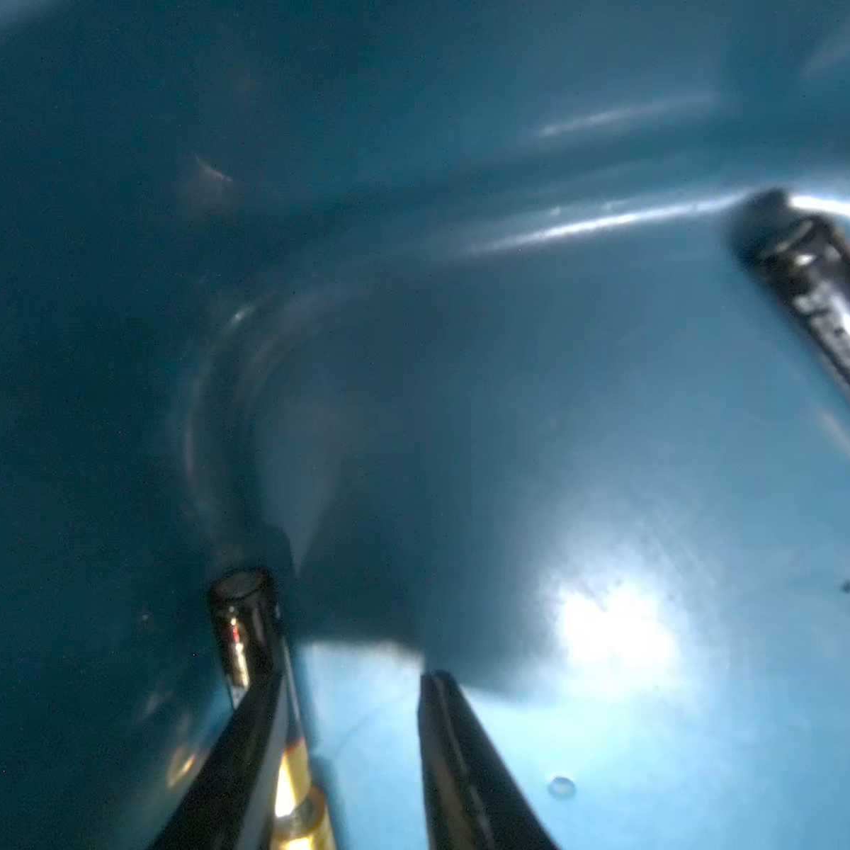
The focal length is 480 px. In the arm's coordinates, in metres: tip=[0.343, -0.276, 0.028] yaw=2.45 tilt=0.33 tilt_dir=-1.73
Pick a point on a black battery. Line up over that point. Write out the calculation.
Black battery: pixel (244, 626)
Spot straight below the gripper: (369, 670)
Offset right in the image ≈ -0.023 m
Offset up in the image ≈ 0.016 m
Image right, in the arm's axes = (cos(yaw), sin(yaw)) = (cos(2.45), sin(2.45)) = (-0.770, 0.638)
Image up, in the arm's axes = (-sin(yaw), cos(yaw)) = (-0.638, -0.770)
Move = offset right * image right + offset up * image up = -0.023 * (-0.770, 0.638) + 0.016 * (-0.638, -0.770) = (0.008, -0.027) m
Target = tip + move = (0.343, -0.276) + (0.008, -0.027) = (0.351, -0.303) m
Distance to move = sqrt(0.008^2 + (-0.027)^2) = 0.028 m
Already lined up (within 0.02 m)? 0.028 >= 0.02, so no
